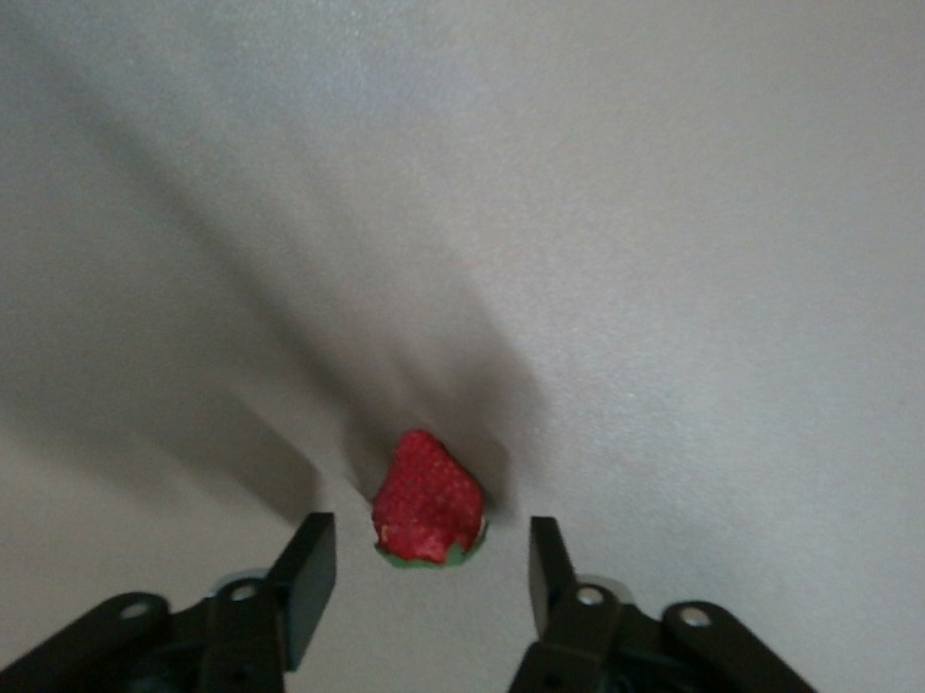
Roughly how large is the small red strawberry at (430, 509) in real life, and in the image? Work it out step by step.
True size ≈ 2.9 cm
Opposite edges: (409, 559), (452, 458)
Size in pixels = sqrt((452 - 409)^2 + (559 - 458)^2) = 110 px
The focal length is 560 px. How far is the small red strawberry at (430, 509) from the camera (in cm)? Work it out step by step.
Distance from the camera = focal length * true size / size in pixels = 560 * 2.9 / 110 = 14.8 cm
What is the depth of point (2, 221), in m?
0.137
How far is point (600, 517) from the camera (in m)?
0.170
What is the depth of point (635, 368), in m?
0.158
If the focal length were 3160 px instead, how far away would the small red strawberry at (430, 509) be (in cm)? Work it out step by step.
Distance from the camera = focal length * true size / size in pixels = 3160 * 2.9 / 110 = 83.3 cm
